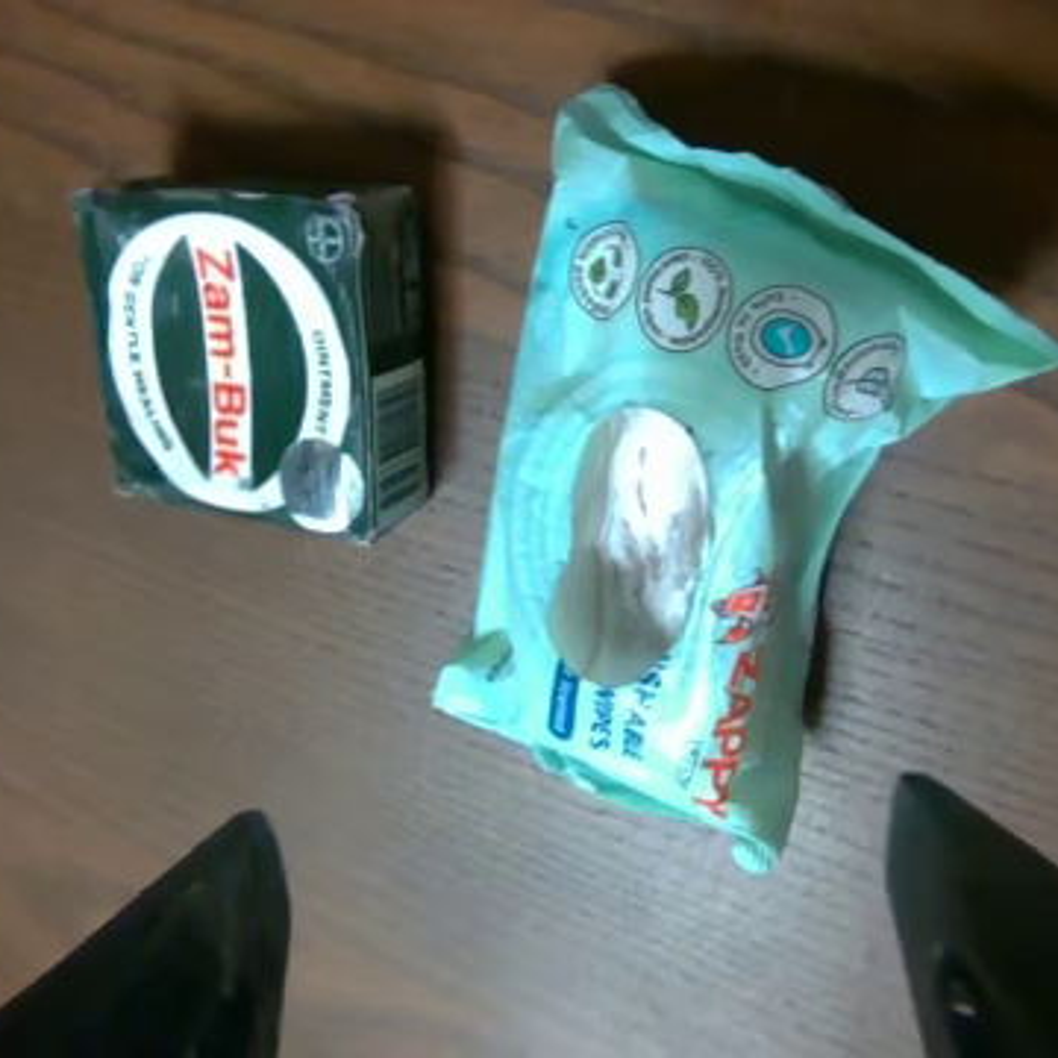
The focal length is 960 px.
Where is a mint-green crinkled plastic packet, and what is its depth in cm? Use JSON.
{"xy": [753, 339], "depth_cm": 12.7}
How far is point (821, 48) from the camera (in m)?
0.144
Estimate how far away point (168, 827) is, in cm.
27.0
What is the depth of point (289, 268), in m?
0.164
